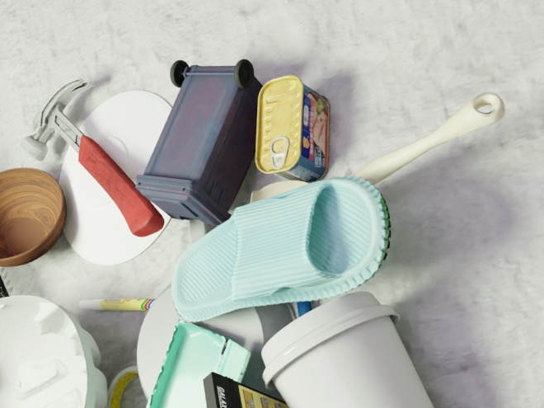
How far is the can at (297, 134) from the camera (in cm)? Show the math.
Edges: (292, 75), (292, 180)
Actual size across the view: about 10.7 cm
Apparent size = 180 - 75 = 105 px
Focal length: about 760 px
Distance from the camera = focal length * actual size / apparent size = 760 * 10.7 / 105 = 77.4 cm
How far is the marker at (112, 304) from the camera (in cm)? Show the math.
Edges: (78, 306), (151, 304)
Actual size across the view: about 8.9 cm
Apparent size = sqrt((151 - 78)^2 + (306 - 304)^2) = 73 px
Distance from the camera = focal length * actual size / apparent size = 760 * 8.9 / 73 = 92.7 cm
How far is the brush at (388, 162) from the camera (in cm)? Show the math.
Edges: (252, 201), (499, 97)
Actual size across the view: about 24.2 cm
Apparent size = sqrt((499 - 252)^2 + (201 - 97)^2) = 268 px
Distance from the camera = focal length * actual size / apparent size = 760 * 24.2 / 268 = 68.6 cm
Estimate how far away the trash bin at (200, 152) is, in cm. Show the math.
Edges: (242, 59), (192, 219)
Actual size across the view: about 17.9 cm
Apparent size = sqrt((242 - 192)^2 + (219 - 59)^2) = 168 px
Distance from the camera = focal length * actual size / apparent size = 760 * 17.9 / 168 = 81.0 cm
